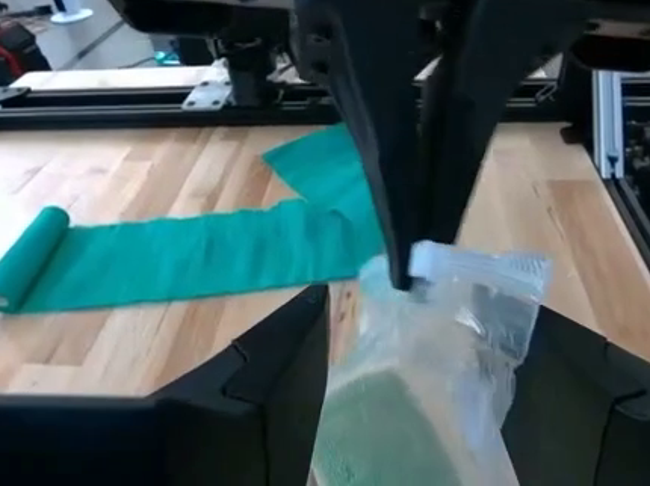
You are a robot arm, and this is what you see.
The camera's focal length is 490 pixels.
Aligning the TCP with the small roll requires a shift to the left.
The forward offset of the small roll from the gripper's fingertips along the gripper's pointing direction is 22.4 cm.
